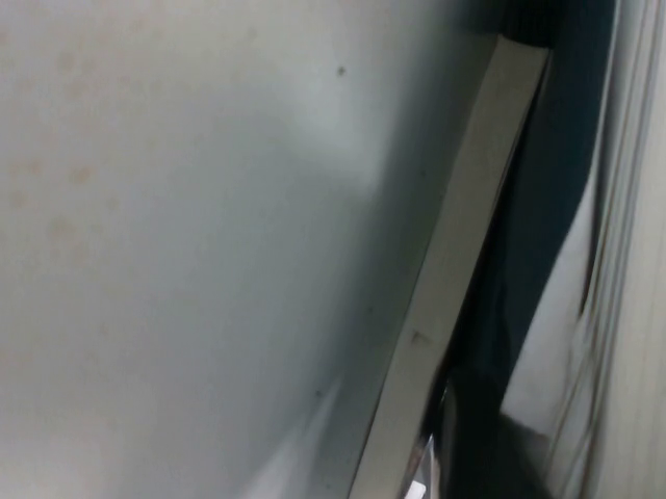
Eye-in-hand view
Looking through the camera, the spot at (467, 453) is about 82 millimeters away.
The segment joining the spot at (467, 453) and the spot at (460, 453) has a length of 1 millimeter.
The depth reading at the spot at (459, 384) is 104 millimeters.
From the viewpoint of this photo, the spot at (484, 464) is 79 millimeters away.
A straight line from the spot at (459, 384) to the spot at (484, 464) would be 26 millimeters long.
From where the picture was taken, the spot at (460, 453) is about 82 millimeters away.
